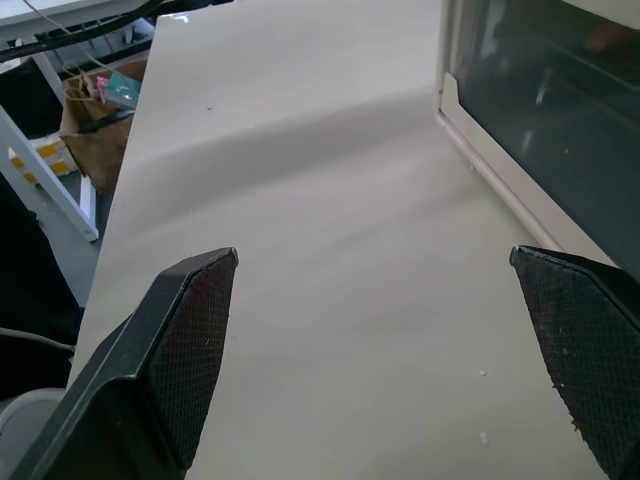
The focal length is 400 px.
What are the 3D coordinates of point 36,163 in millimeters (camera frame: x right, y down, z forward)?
(-780, -214, 1090)

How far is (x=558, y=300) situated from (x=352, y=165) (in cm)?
23.2

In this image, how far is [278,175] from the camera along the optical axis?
0.31 meters

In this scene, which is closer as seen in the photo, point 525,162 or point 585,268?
point 585,268

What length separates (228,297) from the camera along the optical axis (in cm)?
9.6

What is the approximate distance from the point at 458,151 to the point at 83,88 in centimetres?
137.5

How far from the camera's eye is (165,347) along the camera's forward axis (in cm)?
6.2

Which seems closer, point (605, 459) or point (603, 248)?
point (605, 459)

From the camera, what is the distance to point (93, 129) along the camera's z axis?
3.986ft

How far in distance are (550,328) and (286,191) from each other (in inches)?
8.92

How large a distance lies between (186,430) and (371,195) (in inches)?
8.85

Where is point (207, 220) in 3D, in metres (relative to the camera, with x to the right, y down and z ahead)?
(-0.078, -0.014, 0.284)

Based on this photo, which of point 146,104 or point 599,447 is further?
point 146,104

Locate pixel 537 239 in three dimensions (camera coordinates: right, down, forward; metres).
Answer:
(0.117, 0.000, 0.207)

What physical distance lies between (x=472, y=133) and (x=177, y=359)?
0.24 m

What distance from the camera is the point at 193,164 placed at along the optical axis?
338mm

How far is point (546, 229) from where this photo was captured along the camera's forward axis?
8.00 inches

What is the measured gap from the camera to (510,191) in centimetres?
22.6

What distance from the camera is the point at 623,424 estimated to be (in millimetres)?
64

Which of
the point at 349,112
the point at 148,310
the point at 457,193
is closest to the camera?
the point at 148,310

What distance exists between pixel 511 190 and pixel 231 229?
178mm

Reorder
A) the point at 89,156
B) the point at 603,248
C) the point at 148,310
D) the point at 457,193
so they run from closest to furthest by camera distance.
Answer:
the point at 148,310, the point at 603,248, the point at 457,193, the point at 89,156

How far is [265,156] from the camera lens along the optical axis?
1.076 feet
